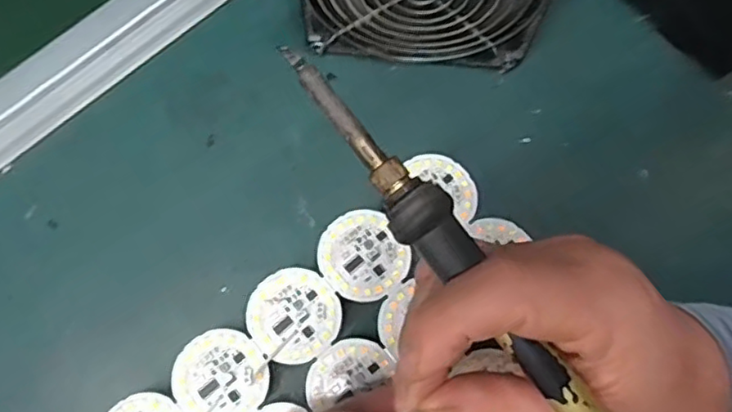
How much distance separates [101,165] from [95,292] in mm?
69

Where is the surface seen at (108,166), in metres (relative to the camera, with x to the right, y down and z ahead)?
(-0.140, -0.022, 0.332)

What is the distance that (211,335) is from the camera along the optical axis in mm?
294

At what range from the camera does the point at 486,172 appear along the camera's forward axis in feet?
1.109

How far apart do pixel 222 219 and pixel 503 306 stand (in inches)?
7.39

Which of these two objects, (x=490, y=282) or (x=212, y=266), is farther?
(x=212, y=266)

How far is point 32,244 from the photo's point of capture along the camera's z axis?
0.320m

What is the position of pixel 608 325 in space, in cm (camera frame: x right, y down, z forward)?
(7.4, 3.7, 19.0)

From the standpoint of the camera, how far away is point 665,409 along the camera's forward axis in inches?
8.13

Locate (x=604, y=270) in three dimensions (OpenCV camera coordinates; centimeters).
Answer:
(7.6, 2.1, 20.0)

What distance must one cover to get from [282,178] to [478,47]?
125 millimetres

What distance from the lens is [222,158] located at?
333 millimetres

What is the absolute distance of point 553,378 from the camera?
197 mm

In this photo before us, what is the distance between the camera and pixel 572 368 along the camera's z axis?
0.200 metres

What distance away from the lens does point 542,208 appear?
13.10 inches

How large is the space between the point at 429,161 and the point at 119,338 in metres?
0.182

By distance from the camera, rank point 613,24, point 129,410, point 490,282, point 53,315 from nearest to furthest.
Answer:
point 490,282, point 129,410, point 53,315, point 613,24

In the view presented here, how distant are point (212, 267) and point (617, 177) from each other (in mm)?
220

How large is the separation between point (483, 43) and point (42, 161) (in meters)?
0.246

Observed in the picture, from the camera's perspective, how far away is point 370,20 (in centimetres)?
31.7

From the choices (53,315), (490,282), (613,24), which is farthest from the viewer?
(613,24)

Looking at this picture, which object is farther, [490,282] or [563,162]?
[563,162]

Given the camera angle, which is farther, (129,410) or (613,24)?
(613,24)
